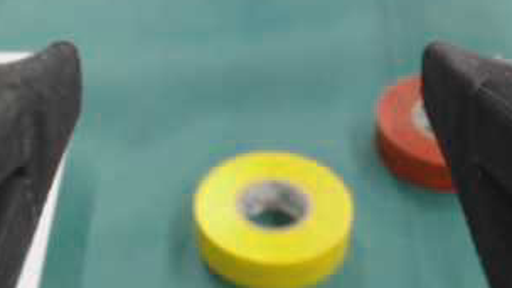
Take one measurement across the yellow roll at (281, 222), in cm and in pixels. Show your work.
True span ≈ 7.3 cm
Edge pixels: (196, 222), (351, 222)
Apparent span = 351 − 196 = 155 px
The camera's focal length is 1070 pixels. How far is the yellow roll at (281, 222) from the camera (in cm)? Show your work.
Distance from the camera = focal length × true span / apparent span = 1070 × 7.3 / 155 = 50.4 cm
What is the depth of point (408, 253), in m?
0.513
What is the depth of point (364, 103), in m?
0.606
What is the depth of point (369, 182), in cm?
55.3
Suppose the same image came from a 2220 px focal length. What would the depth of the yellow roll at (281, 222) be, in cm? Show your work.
Distance from the camera = focal length × true span / apparent span = 2220 × 7.3 / 155 = 104.6 cm
